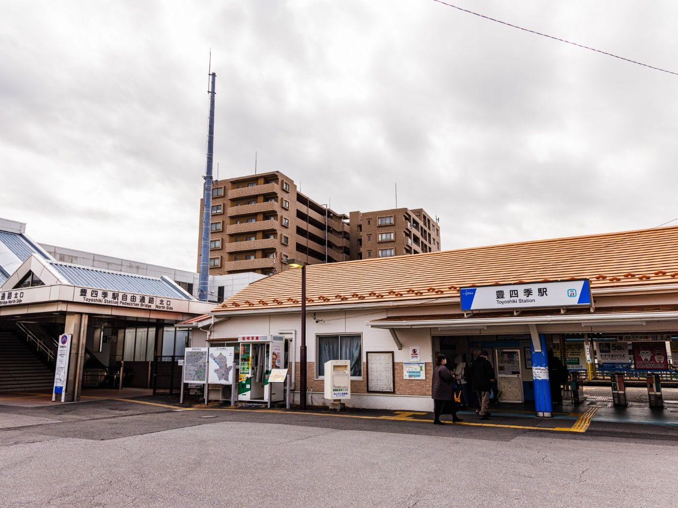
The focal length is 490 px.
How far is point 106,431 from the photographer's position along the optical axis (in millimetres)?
10817

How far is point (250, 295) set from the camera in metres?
19.1

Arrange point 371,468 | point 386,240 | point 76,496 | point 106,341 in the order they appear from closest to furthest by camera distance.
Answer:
point 76,496 < point 371,468 < point 106,341 < point 386,240

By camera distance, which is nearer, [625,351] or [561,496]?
[561,496]

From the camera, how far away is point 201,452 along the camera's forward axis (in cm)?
833

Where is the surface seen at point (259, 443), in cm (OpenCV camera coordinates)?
(-149, 357, 920)

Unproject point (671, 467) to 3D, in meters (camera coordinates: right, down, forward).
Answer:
(4.85, 3.12, 7.23)

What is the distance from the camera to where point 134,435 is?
1021cm

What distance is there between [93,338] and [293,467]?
2516 centimetres

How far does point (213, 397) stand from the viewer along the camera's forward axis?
1757 cm

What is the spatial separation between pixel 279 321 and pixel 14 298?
10220 millimetres

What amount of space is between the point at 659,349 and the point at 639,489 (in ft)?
34.8

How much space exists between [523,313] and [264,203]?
168ft

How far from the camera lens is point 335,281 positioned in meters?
18.4

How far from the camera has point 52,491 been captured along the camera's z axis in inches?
235

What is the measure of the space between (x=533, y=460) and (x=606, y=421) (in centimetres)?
579

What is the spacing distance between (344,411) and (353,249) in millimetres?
65130

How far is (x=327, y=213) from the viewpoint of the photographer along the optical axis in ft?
246

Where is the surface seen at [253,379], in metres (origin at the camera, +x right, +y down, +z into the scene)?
(-2.86, 4.19, 16.33)

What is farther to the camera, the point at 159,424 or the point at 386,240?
the point at 386,240

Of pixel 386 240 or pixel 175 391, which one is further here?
pixel 386 240

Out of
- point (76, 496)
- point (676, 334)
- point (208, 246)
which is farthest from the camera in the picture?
point (208, 246)

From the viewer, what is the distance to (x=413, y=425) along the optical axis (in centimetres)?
1162
